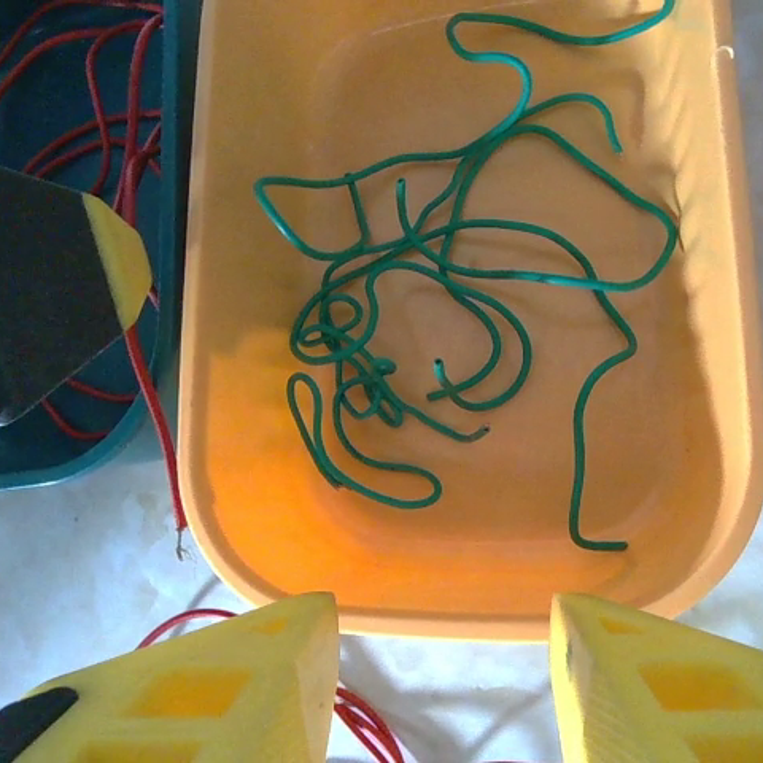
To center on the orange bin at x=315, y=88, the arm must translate left.
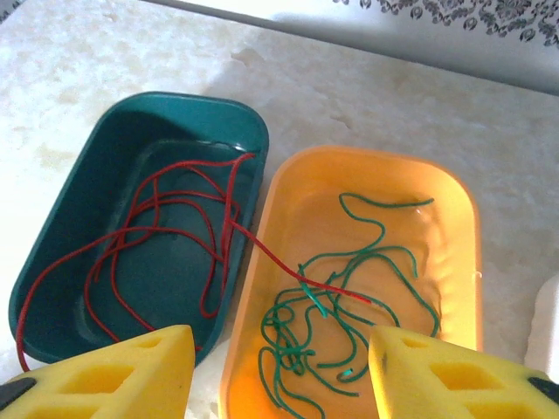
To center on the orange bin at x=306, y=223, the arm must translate right.
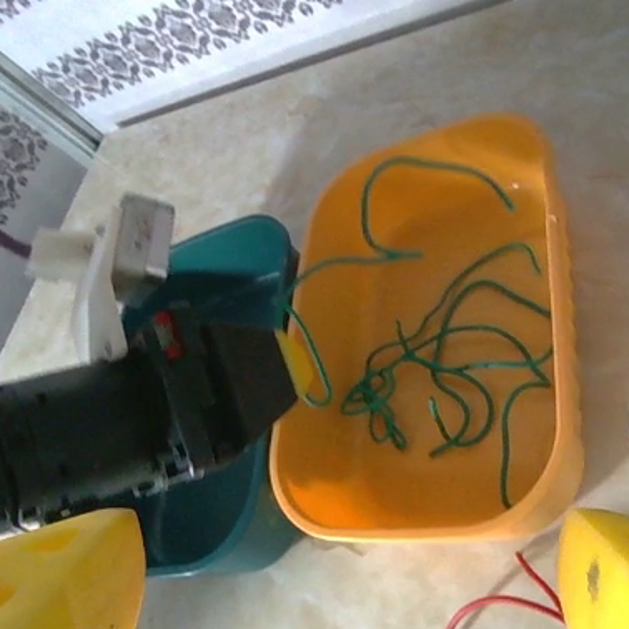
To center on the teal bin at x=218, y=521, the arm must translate left.
